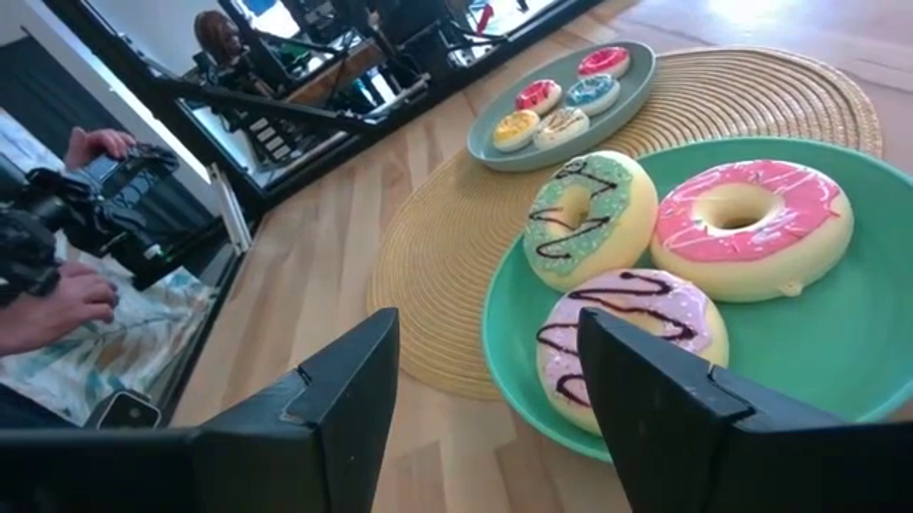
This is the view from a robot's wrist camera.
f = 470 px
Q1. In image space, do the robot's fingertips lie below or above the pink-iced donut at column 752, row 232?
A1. Below

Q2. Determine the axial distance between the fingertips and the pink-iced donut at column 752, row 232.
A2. 0.094 meters

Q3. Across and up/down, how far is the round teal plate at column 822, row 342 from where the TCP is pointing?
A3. Right 0.135 meters; down 0.040 meters

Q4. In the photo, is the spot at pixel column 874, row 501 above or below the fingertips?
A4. Below

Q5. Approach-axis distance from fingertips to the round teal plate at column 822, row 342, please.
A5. 0.061 meters

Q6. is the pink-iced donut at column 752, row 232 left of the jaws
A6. Nope

